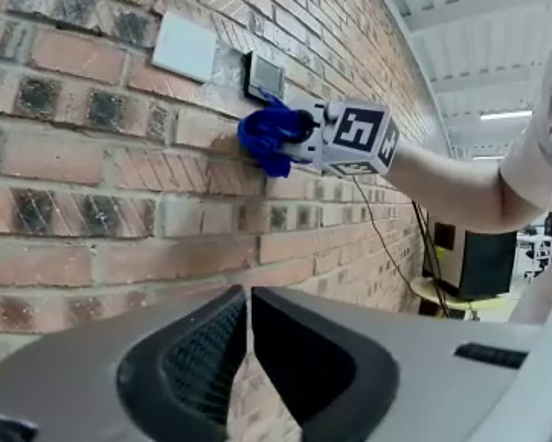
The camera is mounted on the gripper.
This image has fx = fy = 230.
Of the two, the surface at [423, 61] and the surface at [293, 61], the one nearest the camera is the surface at [293, 61].
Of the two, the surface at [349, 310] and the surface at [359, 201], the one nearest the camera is the surface at [349, 310].
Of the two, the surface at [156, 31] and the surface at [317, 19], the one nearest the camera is the surface at [156, 31].
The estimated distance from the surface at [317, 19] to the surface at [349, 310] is 711 mm.
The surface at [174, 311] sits 86 mm from the camera.
